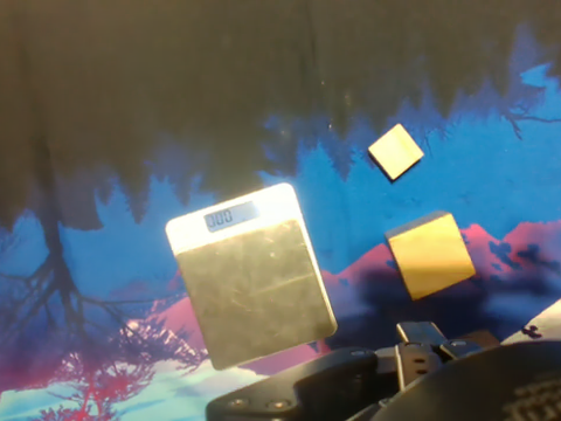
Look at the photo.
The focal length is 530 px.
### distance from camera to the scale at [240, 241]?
41.4 centimeters

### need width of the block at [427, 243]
4.8 centimeters

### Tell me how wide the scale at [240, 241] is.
10.3 centimeters

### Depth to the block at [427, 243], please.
37.5 centimeters

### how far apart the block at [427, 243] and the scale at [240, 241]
14.5 centimeters

